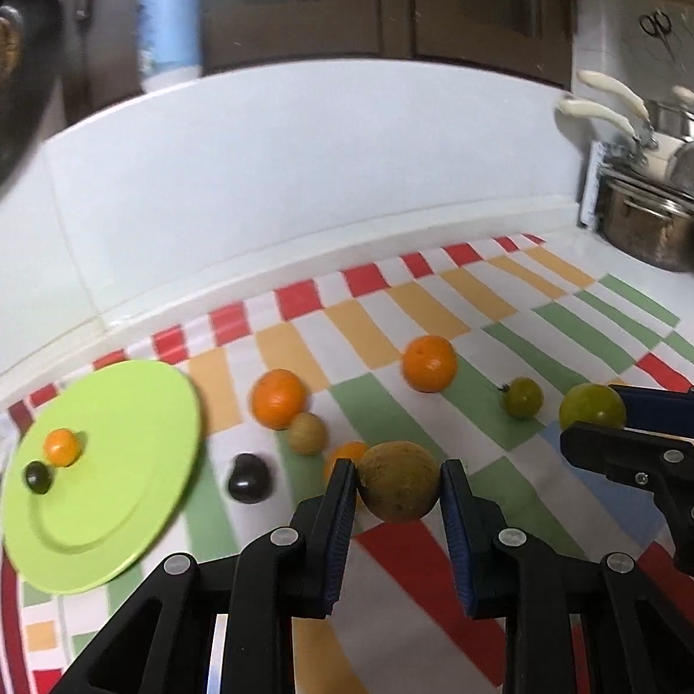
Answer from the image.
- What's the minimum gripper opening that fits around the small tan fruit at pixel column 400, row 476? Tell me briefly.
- About 2.5 cm across.
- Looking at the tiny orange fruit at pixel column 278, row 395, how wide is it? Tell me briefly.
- Looks like 4.0 cm.
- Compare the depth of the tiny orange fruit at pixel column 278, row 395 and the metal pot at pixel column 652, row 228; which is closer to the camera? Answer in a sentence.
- The closer one is the tiny orange fruit.
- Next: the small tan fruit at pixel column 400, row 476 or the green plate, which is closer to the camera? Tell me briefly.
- Should be the small tan fruit.
